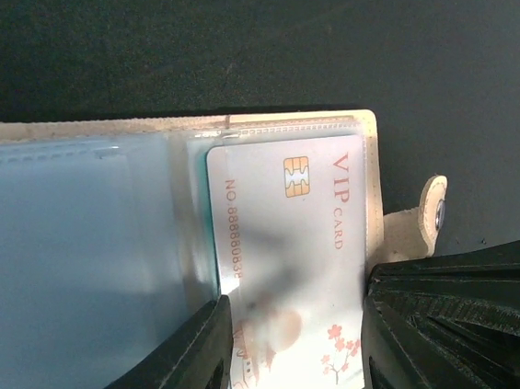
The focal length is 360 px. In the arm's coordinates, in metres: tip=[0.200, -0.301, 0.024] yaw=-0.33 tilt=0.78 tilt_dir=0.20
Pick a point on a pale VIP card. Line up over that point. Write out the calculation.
Pale VIP card: pixel (289, 199)
Where the gripper would land: (273, 307)
Offset right in the image ~ 0.006 m
Offset up in the image ~ 0.032 m
Image right, in the arm's axes = (cos(yaw), sin(yaw)) = (cos(-0.33), sin(-0.33)) = (0.946, -0.324)
Image up, in the arm's axes = (-sin(yaw), cos(yaw)) = (0.324, 0.946)
Move = offset right * image right + offset up * image up = 0.006 * (0.946, -0.324) + 0.032 * (0.324, 0.946) = (0.016, 0.028) m
Goal = tip + move = (0.200, -0.301) + (0.016, 0.028) = (0.216, -0.273) m
Length of the move = sqrt(0.016**2 + 0.028**2) = 0.032 m
Lined up before moving (within 0.02 m)? 0.032 >= 0.02, so no
